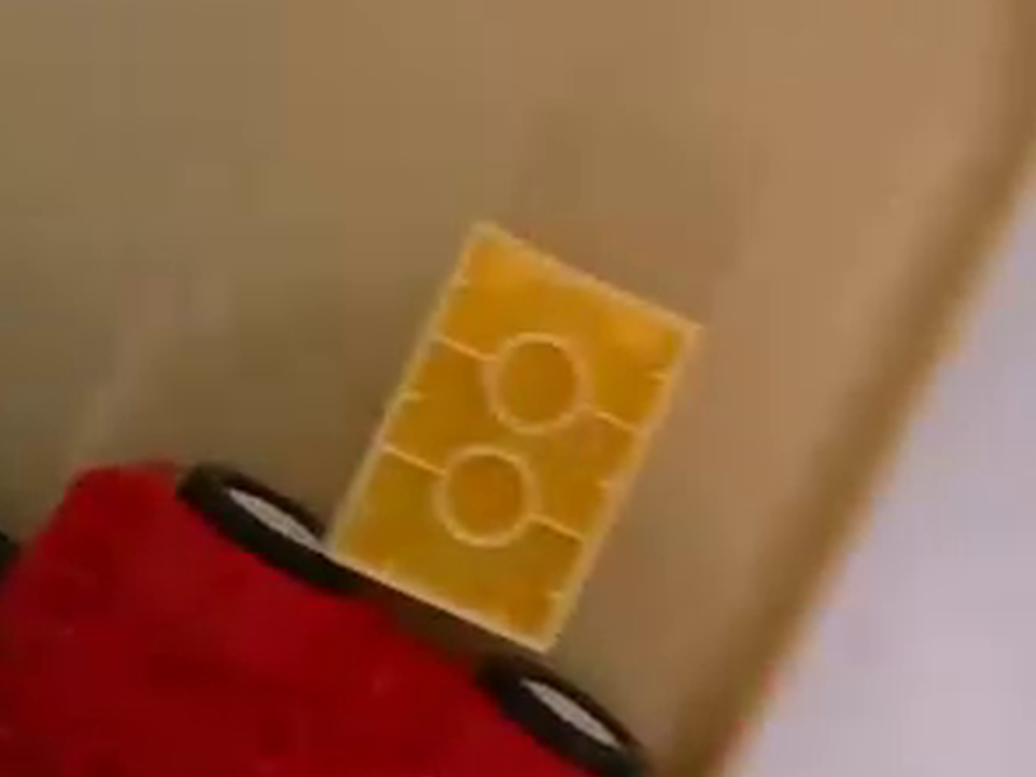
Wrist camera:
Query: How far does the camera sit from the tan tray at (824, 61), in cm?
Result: 19.9 centimeters
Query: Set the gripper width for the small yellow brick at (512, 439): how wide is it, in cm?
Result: 3.2 centimeters
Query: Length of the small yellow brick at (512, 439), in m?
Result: 0.047 meters
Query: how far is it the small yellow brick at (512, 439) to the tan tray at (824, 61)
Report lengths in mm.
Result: 74 millimeters
